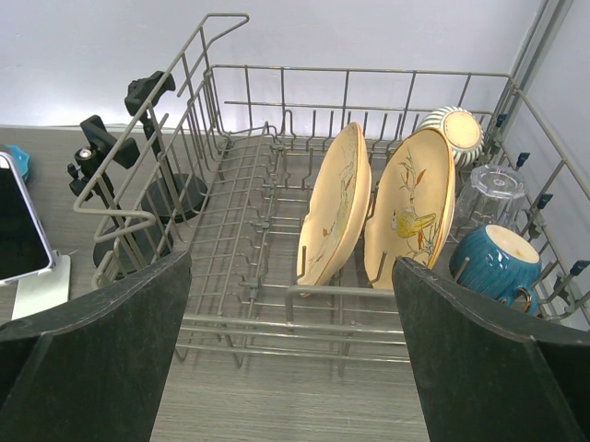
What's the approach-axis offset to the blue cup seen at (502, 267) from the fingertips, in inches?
Looks like 4.7 in.
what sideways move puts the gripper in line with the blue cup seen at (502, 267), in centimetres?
From here, 21.4 cm to the right.
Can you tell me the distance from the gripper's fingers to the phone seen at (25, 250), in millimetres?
I estimate 432 mm.
